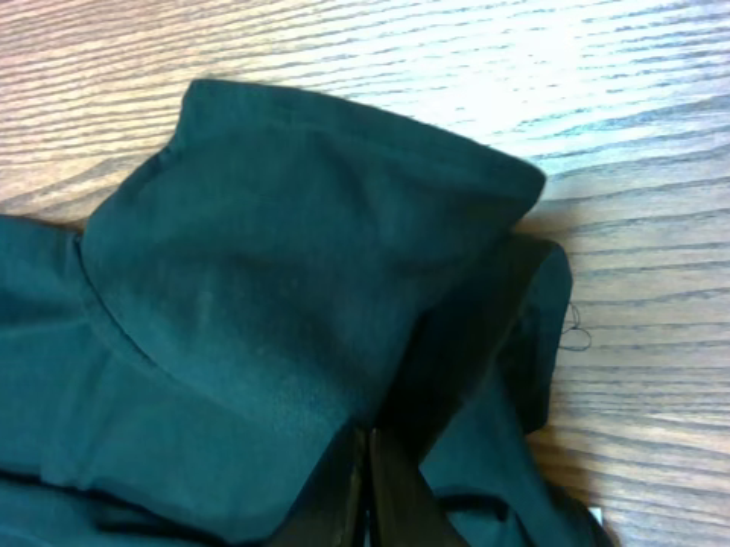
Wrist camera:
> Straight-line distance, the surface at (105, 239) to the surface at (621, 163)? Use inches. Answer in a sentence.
A straight line from the surface at (105, 239) to the surface at (621, 163) would be 9.2 inches long.
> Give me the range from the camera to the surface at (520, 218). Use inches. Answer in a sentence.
Relative to the camera, the surface at (520, 218) sits at a depth of 7.6 inches.
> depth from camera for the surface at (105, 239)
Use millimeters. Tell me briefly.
The surface at (105, 239) sits 246 millimeters from the camera.
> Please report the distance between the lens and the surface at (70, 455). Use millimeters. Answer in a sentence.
From where the picture was taken, the surface at (70, 455) is about 291 millimeters away.
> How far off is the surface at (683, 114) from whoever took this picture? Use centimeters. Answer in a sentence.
Measured from the camera, the surface at (683, 114) is 17.0 centimeters away.
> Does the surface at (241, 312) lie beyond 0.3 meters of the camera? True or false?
false
